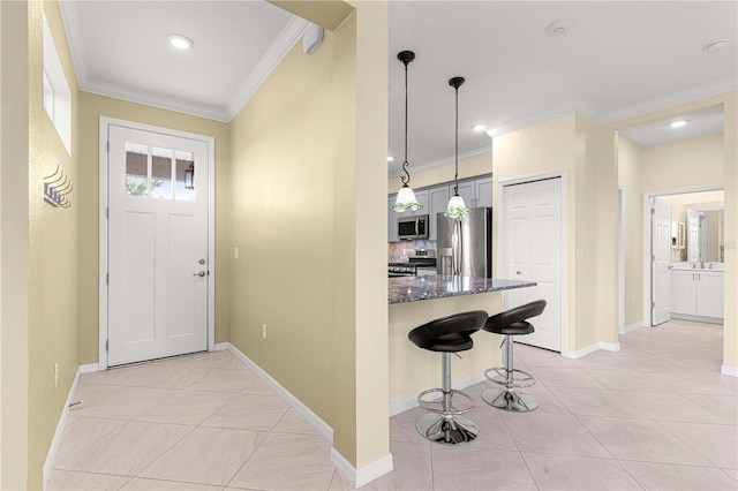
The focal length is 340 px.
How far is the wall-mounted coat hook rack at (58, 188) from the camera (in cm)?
204.0
